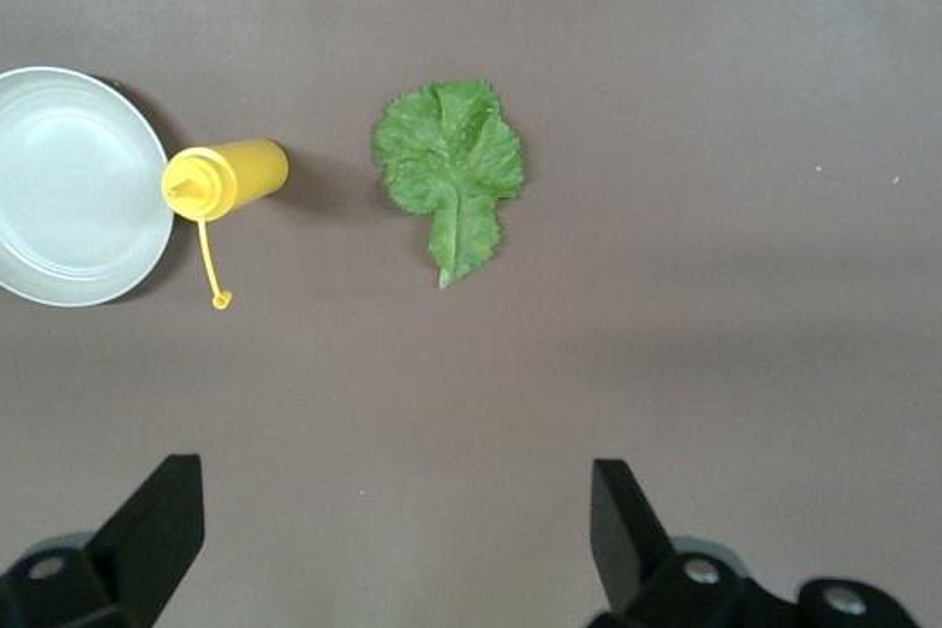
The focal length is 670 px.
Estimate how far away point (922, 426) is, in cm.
58.1
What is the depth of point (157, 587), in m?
0.13
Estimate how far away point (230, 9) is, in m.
0.53
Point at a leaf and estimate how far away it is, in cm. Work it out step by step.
Pixel: (448, 153)
Endpoints: (415, 89), (493, 246)
Span in pixels = √((493 − 415)² + (246 − 89)²) = 175 px
Physical span ≈ 14.3 cm
Distance from the camera = focal length × physical span / span in pixels = 670 × 14.3 / 175 = 54.7 cm
